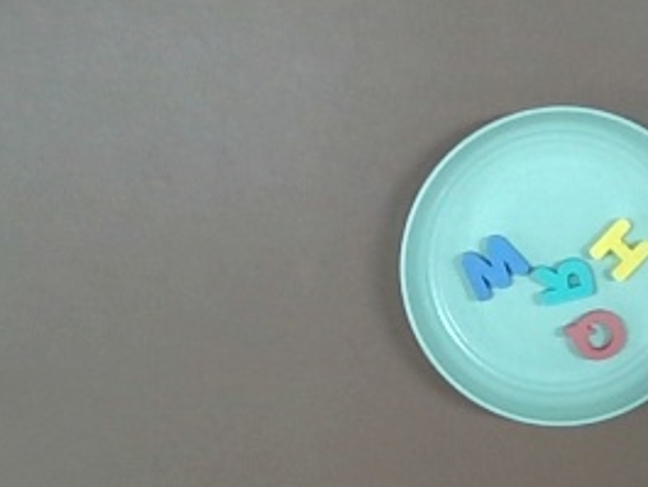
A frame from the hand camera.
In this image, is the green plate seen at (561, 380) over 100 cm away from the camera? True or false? False.
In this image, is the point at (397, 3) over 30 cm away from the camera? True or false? True.
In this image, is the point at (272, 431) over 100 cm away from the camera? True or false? False.
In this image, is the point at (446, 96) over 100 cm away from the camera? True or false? False.
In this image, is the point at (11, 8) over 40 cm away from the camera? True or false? True.
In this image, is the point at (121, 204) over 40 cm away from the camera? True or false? True.
